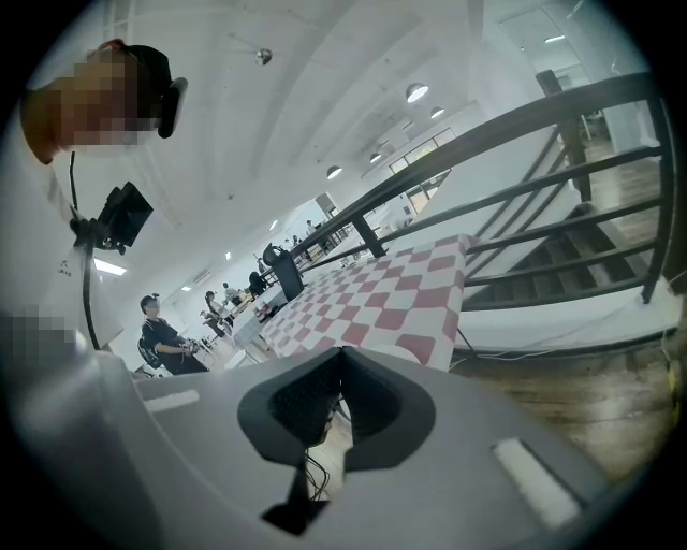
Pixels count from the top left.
**Depth of point 281,204 from the viewer? A rough figure will do. Write numbers in words.**
Five hundred twenty-four centimetres.

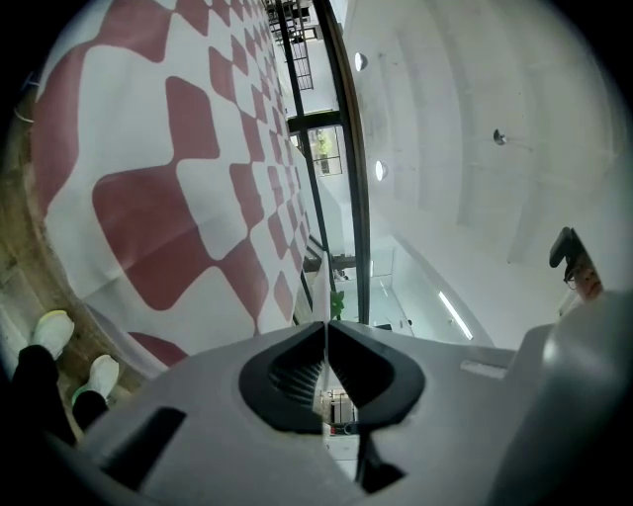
**Depth of point 252,232 from the viewer? A rough figure will do. Write numbers in words.**
Twenty-two centimetres.

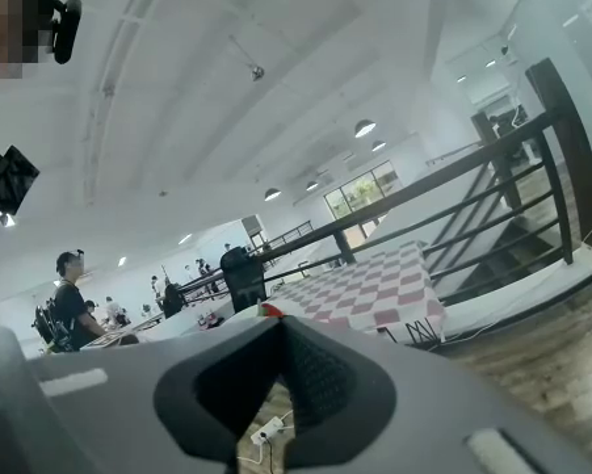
**Depth of point 326,53 from the viewer? A rough figure will do. Write numbers in words.**
Three hundred two centimetres.

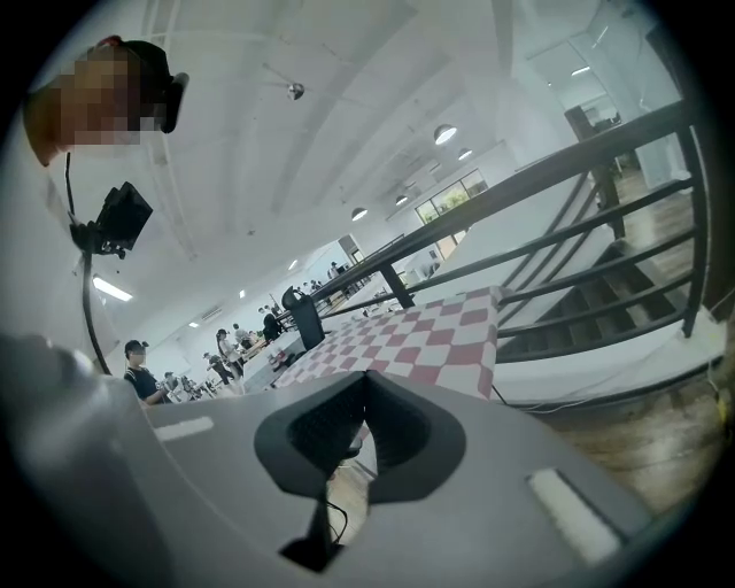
**Depth of point 402,130 from the viewer? A rough figure will do. Write numbers in words.**
Three hundred seventy-one centimetres.

